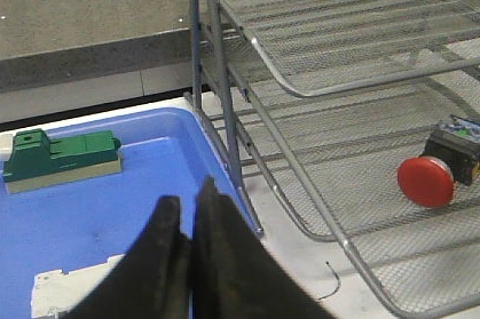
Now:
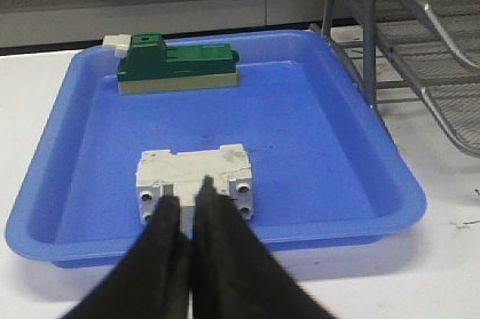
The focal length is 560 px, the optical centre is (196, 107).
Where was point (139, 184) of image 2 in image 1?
[34, 315]
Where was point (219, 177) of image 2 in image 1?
hidden
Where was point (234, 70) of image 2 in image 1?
[116, 157]
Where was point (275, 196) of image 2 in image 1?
hidden
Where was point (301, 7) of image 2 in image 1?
[175, 75]
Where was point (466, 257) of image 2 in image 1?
out of view
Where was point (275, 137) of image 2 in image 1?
hidden
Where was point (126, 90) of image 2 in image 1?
[14, 189]
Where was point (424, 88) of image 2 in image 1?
[276, 185]
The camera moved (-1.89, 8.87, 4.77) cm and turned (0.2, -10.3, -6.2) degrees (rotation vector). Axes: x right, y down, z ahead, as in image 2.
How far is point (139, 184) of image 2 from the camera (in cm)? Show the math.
Match in image 1: (34, 315)
Lens distortion: small
Without the rotation = (34, 315) rotated by (-0.2, 10.3, 6.2) degrees = (118, 297)
Disparity in y = 297 − 184 = 113 px
Pixels from centre = 297 − 107 = 190 px
Depth = (focal length × move down − pixels from centre × move ahead) ÷ disparity = (560 × 8.87 − 190 × 4.77) ÷ 113 = (4967.2 − 906.3) ÷ 113 = 4060.9 ÷ 113 = 35.9 cm
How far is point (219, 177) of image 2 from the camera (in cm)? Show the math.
Match in image 1: hidden, so can't triangulate
Depth by eye ≈ 36.7 cm
